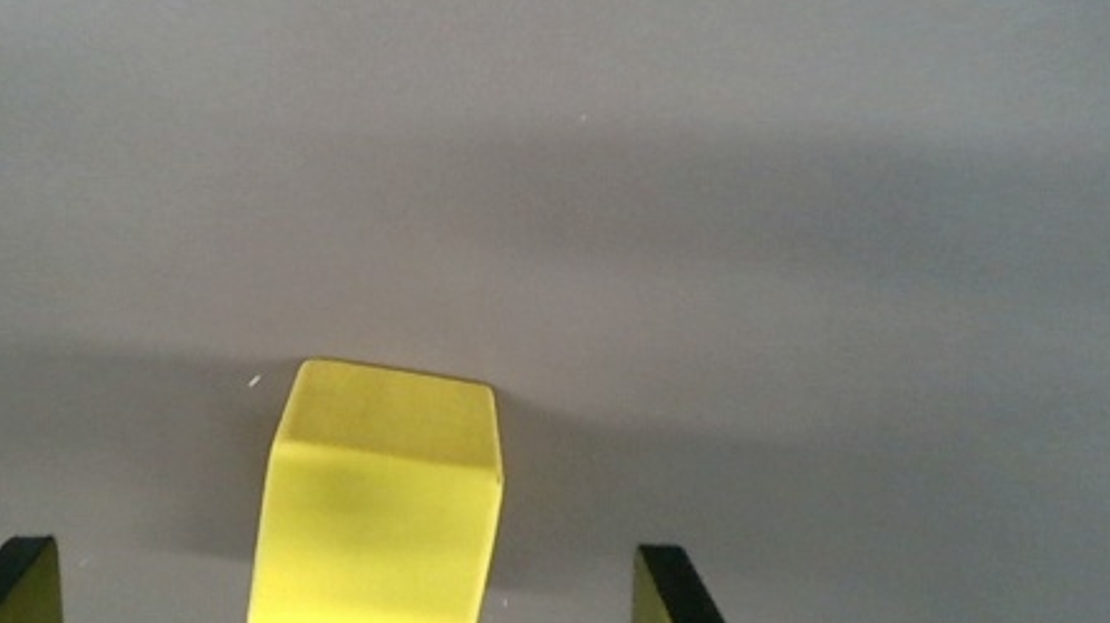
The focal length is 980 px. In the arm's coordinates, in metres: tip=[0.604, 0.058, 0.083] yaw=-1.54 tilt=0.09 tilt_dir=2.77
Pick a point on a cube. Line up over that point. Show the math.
Cube: at (379, 510)
Spot straight below the gripper: (373, 458)
Offset right in the picture: about 0.001 m
Offset up in the picture: about -0.011 m
Picture right, in the arm's axes = (cos(yaw), sin(yaw)) = (cos(-1.54), sin(-1.54)) = (0.031, -1.000)
Picture up, in the arm's axes = (-sin(yaw), cos(yaw)) = (1.000, 0.031)
Move = offset right * picture right + offset up * picture up = 0.001 * (0.031, -1.000) + (-0.011) * (1.000, 0.031) = (-0.011, -0.001) m
Target = tip + move = (0.604, 0.058) + (-0.011, -0.001) = (0.593, 0.057) m
Distance to move = sqrt((-0.011)^2 + (-0.001)^2) = 0.011 m
Lined up already (within 0.02 m)? 0.011 < 0.02, so yes
